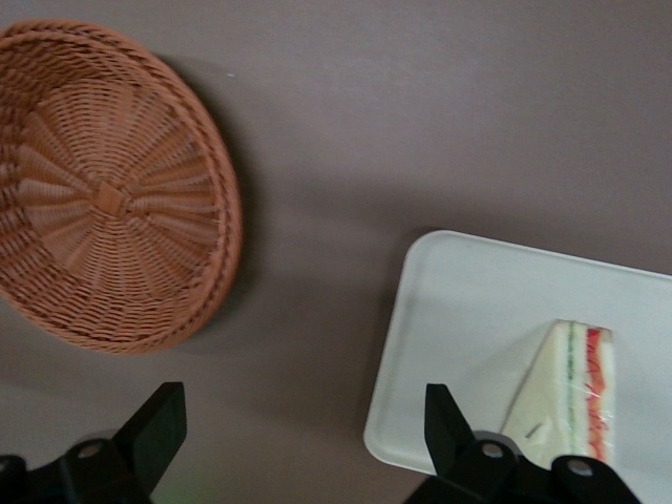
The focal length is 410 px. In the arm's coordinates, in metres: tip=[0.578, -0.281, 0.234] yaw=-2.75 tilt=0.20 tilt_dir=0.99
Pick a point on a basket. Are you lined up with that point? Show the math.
Basket: pixel (122, 228)
Going straight down, the gripper lands at: (364, 246)
Error right in the image ≈ -0.241 m
Error up in the image ≈ 0.015 m
Image right, in the arm's axes = (cos(yaw), sin(yaw)) = (cos(-2.75), sin(-2.75)) = (-0.924, -0.382)
Image up, in the arm's axes = (-sin(yaw), cos(yaw)) = (0.382, -0.924)
Move = error right × image right + error up × image up = -0.241 × (-0.924, -0.382) + 0.015 × (0.382, -0.924) = (0.228, 0.078) m
New position = tip + move = (0.578, -0.281) + (0.228, 0.078) = (0.806, -0.203) m
Distance to move = √(0.228² + 0.078²) = 0.241 m
Lined up (within 0.02 m)? 0.241 ≥ 0.02, so no
